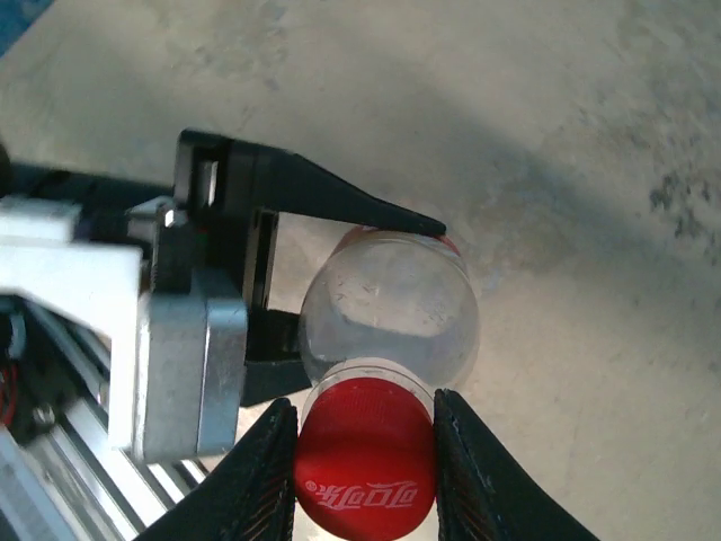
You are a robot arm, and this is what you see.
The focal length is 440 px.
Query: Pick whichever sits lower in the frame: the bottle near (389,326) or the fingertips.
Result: the fingertips
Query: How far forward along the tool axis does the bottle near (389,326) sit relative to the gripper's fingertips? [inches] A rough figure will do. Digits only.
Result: 2
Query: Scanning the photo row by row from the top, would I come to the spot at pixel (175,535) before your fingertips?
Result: no
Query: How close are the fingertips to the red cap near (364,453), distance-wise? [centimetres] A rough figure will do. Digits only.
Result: 1
